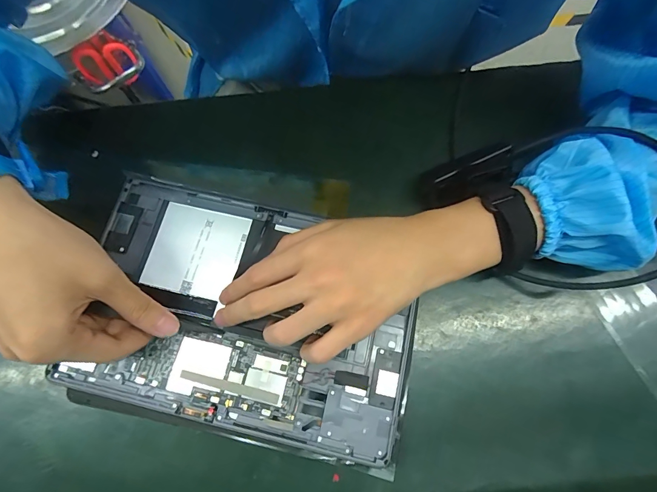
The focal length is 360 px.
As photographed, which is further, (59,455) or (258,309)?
(59,455)

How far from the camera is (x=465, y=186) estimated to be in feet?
0.91

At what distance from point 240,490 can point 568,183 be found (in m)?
0.31

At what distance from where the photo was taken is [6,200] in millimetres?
202

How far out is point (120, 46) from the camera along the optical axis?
0.69 m

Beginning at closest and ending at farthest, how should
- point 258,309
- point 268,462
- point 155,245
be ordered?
point 258,309
point 268,462
point 155,245

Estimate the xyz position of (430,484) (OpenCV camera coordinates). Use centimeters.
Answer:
(7.3, 17.0, 25.5)

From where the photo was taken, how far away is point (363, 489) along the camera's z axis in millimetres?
253

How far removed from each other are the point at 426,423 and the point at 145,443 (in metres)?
0.20

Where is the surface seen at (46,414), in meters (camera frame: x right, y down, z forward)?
(-0.209, 0.125, 0.266)

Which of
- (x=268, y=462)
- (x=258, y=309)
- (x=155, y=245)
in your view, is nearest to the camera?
(x=258, y=309)

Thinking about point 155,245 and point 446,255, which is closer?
point 446,255

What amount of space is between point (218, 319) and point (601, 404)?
293mm

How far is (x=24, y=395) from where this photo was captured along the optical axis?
26.9 centimetres

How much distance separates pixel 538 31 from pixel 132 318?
360 millimetres

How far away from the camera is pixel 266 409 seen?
0.840 ft

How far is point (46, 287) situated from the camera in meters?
0.20

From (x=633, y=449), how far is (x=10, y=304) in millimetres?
418

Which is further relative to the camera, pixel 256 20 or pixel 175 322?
pixel 256 20

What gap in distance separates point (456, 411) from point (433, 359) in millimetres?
40

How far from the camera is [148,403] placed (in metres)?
0.26

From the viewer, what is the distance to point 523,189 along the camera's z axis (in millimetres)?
258

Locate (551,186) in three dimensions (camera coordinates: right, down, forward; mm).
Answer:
(156, -41, 251)
